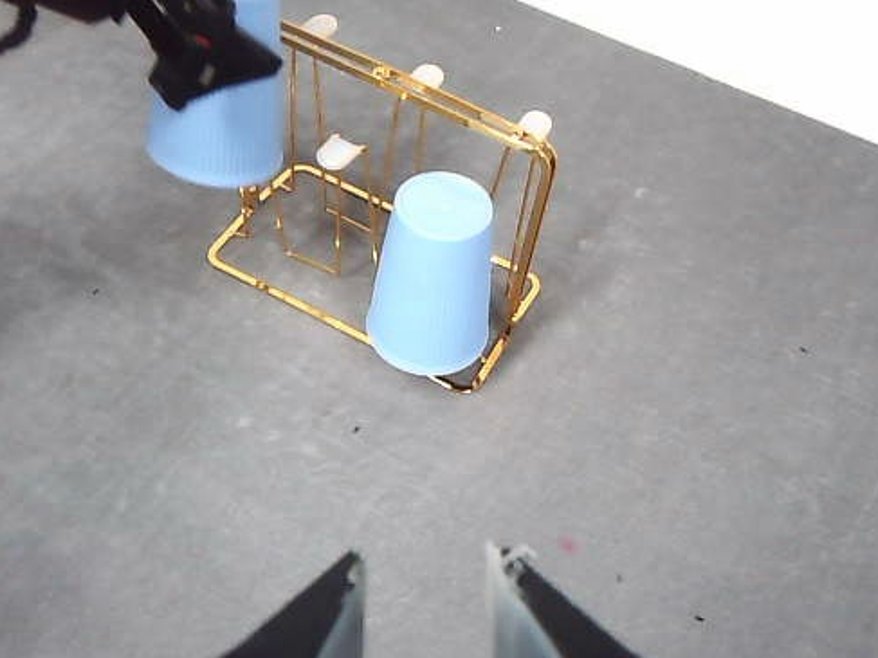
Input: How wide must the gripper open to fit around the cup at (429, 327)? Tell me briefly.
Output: Best guess: 67 mm.
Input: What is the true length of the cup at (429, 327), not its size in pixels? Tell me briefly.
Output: 125 mm end to end.
